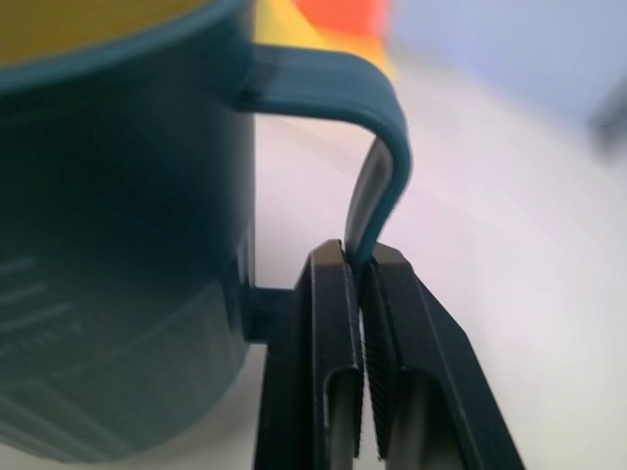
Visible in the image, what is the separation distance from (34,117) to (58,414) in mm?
62

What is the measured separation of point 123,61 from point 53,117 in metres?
0.01

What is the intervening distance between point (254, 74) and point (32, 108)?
31mm

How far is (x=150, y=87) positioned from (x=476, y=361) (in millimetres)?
62

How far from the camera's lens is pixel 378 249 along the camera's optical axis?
80 mm

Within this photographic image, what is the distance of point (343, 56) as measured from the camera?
6.6 cm

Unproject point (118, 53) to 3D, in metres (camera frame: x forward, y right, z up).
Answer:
(0.046, -0.023, 0.022)

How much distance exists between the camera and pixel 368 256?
0.248 feet

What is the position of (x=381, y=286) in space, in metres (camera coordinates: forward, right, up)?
(0.070, 0.013, -0.009)

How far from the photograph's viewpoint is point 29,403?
0.07 metres

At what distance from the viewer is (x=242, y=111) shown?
0.201 feet

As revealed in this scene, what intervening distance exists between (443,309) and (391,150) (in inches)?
1.13

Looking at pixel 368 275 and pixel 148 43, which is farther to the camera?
pixel 368 275

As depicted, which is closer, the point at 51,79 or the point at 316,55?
the point at 51,79

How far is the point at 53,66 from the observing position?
0.142 ft

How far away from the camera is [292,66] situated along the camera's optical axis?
6.3 centimetres

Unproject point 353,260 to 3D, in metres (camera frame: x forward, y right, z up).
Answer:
(0.076, 0.009, -0.005)

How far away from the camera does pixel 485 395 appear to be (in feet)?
0.19

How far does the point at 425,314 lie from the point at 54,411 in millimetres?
74

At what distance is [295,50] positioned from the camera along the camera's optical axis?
0.218 feet

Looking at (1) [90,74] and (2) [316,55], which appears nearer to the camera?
(1) [90,74]
